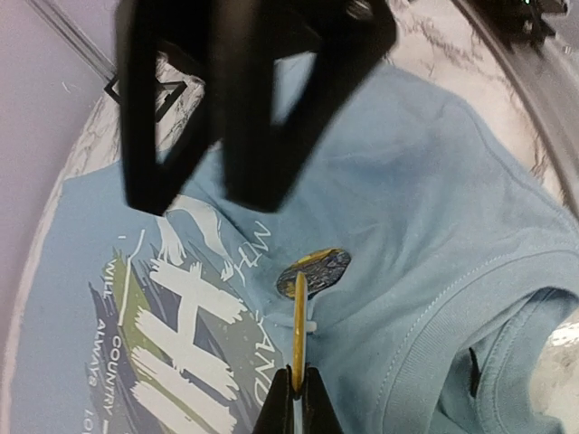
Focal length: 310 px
Question: camera to point (349, 220) distance pls
(Unit: centimeters) Return JSON.
Answer: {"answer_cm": 19.3}

Question: What's the spatial distance between point (326, 46) and point (194, 191) in centimeters? Return JSON.
Answer: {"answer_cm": 20.9}

Question: Quick one: depth of point (194, 191) in centimeters? Return JSON.
Answer: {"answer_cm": 26.4}

Question: Please report the distance between the lens and point (505, 348). (Unit: centimeters) Return JSON.
Answer: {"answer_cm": 12.0}

Question: How far back from the lens is point (326, 46) in centimeters? Return JSON.
Answer: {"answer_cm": 8.3}

Question: Where along the depth axis is point (346, 36), counting from the camera in centimeters? Return JSON.
Answer: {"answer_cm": 7.9}

Question: Would point (354, 55) be more than 19 centimetres from the camera in this shot? Return JSON.
Answer: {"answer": false}

Question: Tell me how far it is between point (346, 36) and point (354, 55). (Unit: centimeters) Return JSON.
Answer: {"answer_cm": 0.7}

